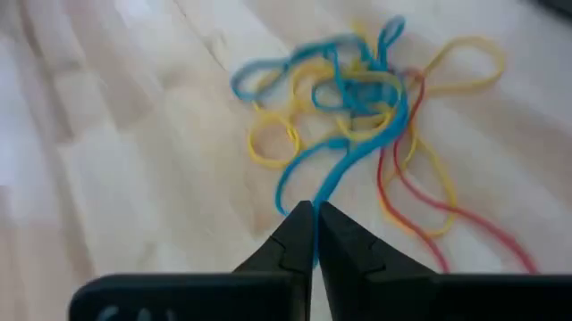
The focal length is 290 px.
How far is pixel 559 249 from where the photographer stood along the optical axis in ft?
0.423

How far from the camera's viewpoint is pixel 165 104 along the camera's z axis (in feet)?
0.673

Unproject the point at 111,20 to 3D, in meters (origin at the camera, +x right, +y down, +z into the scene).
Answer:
(-0.160, -0.129, 0.258)

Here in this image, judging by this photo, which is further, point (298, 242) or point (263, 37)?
point (263, 37)

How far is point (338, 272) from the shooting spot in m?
0.075

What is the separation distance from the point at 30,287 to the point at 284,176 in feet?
0.529

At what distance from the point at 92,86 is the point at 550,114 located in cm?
30.7

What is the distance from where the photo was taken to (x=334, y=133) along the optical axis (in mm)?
172

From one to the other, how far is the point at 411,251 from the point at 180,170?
0.139 meters

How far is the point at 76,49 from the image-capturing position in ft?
0.822

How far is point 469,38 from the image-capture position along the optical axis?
0.183 meters

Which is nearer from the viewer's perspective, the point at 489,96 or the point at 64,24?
the point at 489,96

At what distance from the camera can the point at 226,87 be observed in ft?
0.661

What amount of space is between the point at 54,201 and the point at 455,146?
0.820ft

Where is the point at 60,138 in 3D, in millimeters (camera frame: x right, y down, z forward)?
(-168, -18, 211)

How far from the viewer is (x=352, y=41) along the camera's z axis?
0.653 feet

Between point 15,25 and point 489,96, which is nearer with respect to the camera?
point 489,96
